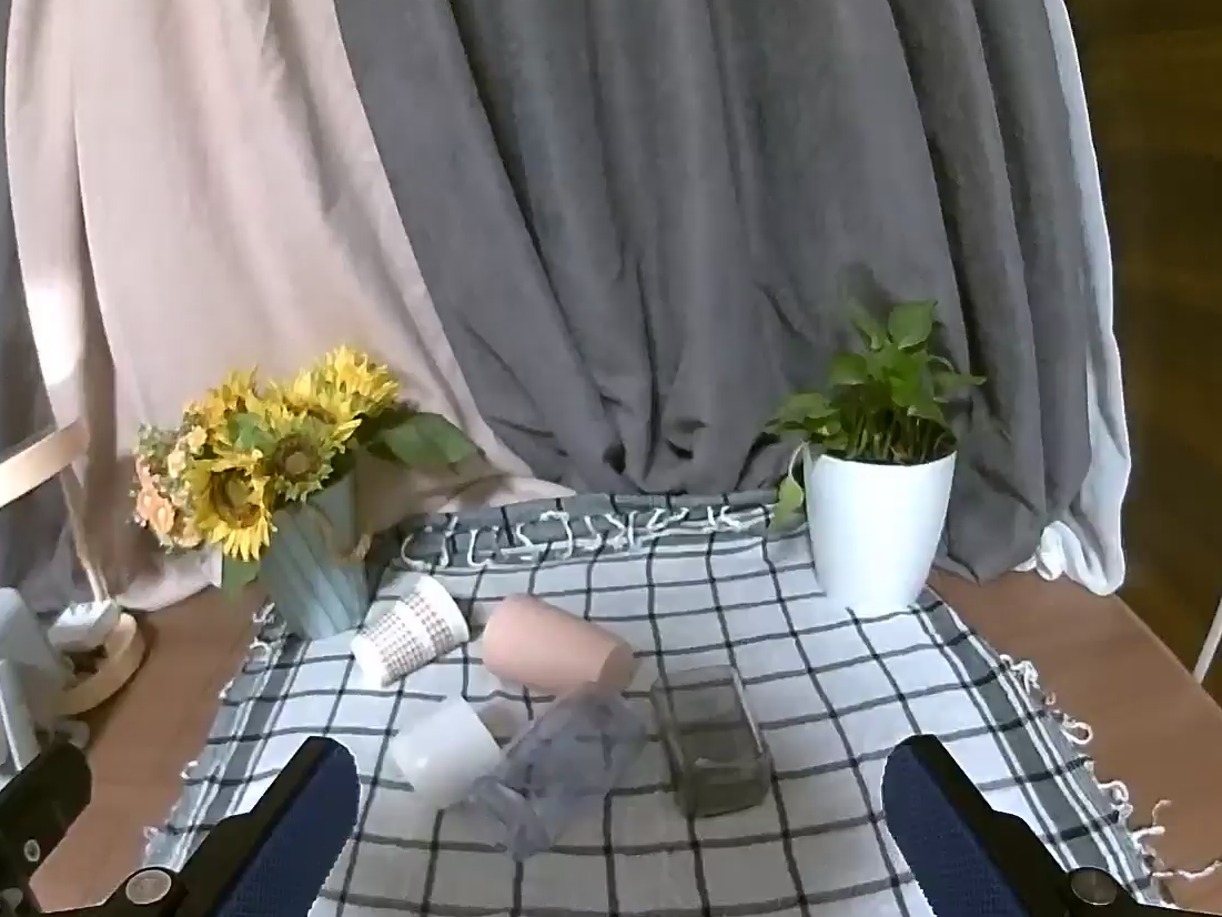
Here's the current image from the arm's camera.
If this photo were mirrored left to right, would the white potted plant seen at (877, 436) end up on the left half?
Yes

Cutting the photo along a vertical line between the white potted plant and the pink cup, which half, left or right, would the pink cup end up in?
Left

